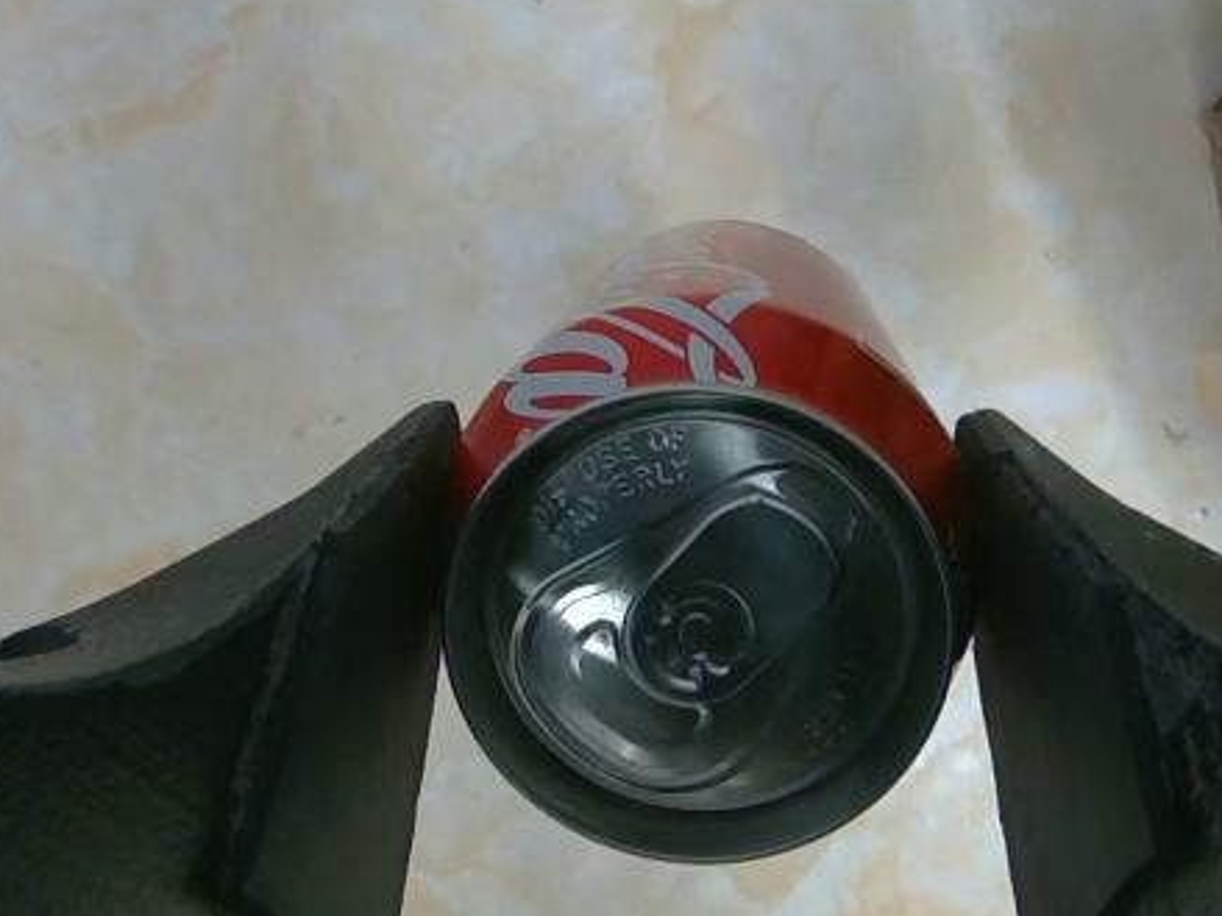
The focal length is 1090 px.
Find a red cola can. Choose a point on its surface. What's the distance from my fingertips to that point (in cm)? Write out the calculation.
Where the fingertips would meet: at (714, 440), depth ≈ 14.9 cm
Red cola can: at (708, 619), depth ≈ 11.3 cm
Forward = object depth − fingertip depth = 11.3 − 14.9 = -3.6 cm
Right of the fingertips ≈ -0.1 cm
Down from the fingertips ≈ 1.4 cm
Distance = √(forward² + right² + down²) = √((-3.6)² + (-0.1)² + 1.4²) = 3.9 cm
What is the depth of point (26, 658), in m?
0.071
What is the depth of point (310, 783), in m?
0.089
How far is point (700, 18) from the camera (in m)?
0.325
